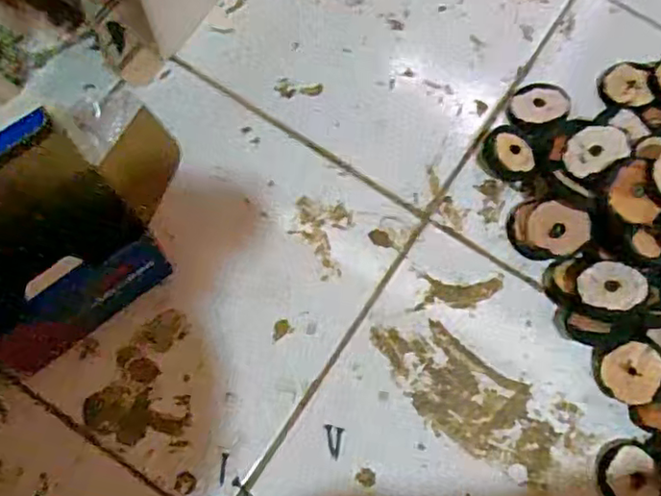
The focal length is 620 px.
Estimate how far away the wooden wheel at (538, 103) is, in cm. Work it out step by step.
Opposite edges: (507, 104), (570, 104)
Physical span ≈ 5.7 cm
Apparent span = 570 - 507 = 63 px
Distance from the camera = focal length * physical span / apparent span = 620 * 5.7 / 63 = 56.1 cm
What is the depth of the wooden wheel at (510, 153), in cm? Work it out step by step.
Opposite edges: (478, 157), (535, 157)
Physical span ≈ 5.1 cm
Apparent span = 535 - 478 = 57 px
Distance from the camera = focal length * physical span / apparent span = 620 * 5.1 / 57 = 55.5 cm
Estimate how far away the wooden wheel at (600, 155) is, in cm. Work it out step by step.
Opposite edges: (564, 166), (625, 133)
Physical span ≈ 5.4 cm
Apparent span = sqrt((625 - 564)^2 + (166 - 133)^2) = 69 px
Distance from the camera = focal length * physical span / apparent span = 620 * 5.4 / 69 = 48.5 cm
